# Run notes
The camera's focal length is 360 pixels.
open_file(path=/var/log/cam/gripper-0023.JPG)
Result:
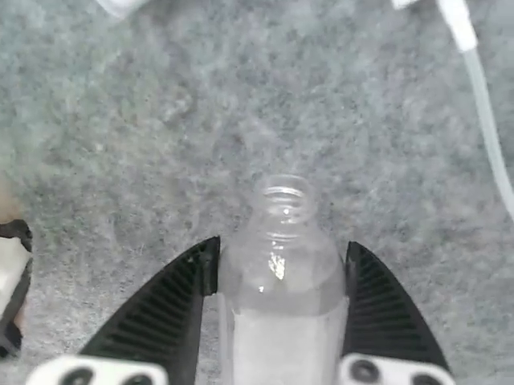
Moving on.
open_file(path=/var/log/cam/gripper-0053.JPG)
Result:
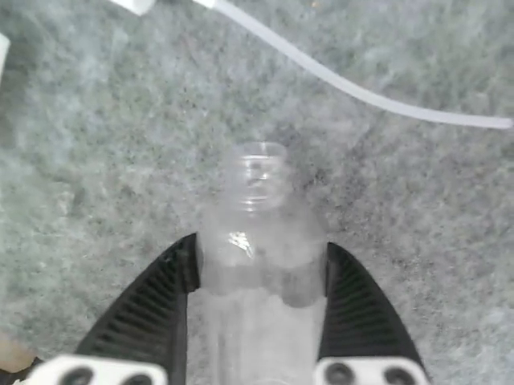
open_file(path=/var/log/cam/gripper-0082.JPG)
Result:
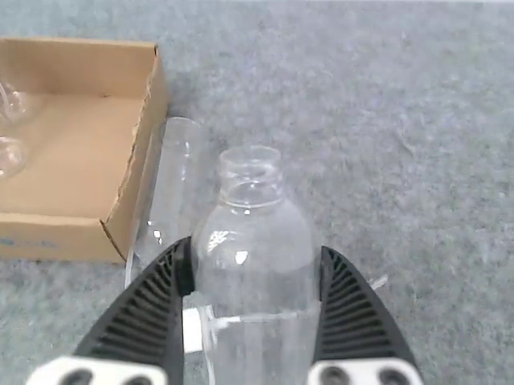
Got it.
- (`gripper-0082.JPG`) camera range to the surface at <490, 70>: 37.7 cm
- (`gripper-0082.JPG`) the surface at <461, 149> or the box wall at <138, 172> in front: The box wall at <138, 172>
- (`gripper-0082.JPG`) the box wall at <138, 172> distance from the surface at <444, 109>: 27.9 cm
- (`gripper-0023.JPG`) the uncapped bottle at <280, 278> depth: 12.7 cm
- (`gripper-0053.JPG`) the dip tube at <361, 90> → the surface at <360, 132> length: 1.4 cm
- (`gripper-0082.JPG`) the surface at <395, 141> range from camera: 31.2 cm
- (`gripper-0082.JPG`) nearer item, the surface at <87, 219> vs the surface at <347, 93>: The surface at <87, 219>
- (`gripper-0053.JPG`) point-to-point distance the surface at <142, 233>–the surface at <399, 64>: 10.8 cm
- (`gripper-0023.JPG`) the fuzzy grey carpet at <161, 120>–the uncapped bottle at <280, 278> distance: 6.8 cm
